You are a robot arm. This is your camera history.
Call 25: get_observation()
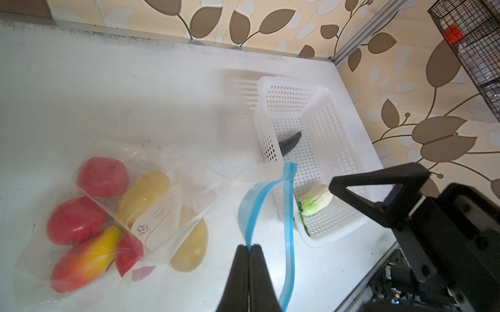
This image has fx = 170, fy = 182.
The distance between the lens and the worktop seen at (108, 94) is 34 cm.
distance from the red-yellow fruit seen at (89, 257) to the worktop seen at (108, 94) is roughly 27 cm
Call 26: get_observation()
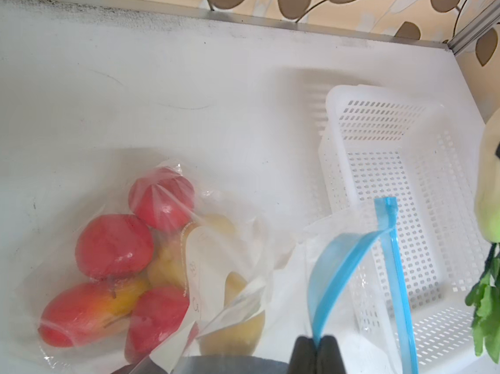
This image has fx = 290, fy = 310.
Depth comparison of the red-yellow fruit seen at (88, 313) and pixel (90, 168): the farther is pixel (90, 168).
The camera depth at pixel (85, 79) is 40 cm.
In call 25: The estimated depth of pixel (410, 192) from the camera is 16 cm.
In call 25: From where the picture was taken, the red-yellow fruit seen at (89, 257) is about 21 cm away.
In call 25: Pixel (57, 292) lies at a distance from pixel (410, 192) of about 42 cm.
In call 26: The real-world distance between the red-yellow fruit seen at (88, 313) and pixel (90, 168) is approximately 15 cm.
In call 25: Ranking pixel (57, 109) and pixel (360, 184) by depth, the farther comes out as pixel (57, 109).
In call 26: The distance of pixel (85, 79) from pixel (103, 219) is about 18 cm.
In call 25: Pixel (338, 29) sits 67 cm from the camera.
